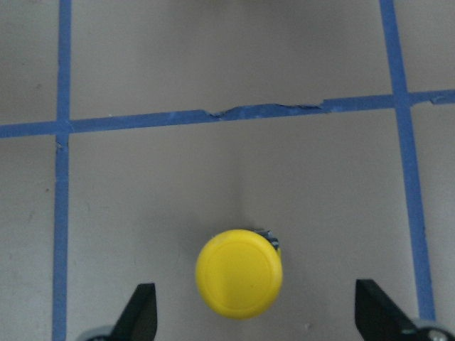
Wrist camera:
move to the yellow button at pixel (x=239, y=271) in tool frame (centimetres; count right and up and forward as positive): [-0.7, +0.4, +1.1]
